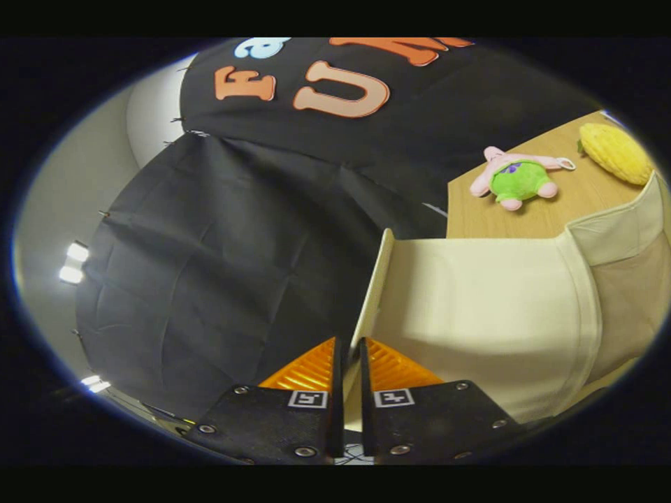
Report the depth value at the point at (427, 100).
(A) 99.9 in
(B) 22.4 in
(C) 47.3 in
B
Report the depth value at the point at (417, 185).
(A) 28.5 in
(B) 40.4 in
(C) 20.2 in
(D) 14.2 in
B
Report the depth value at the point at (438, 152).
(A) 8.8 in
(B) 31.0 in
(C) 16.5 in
B
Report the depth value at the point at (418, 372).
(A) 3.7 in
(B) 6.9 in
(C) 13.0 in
A
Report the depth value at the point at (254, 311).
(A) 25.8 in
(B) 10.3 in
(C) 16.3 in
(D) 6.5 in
A
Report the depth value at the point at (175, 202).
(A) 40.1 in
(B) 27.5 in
B
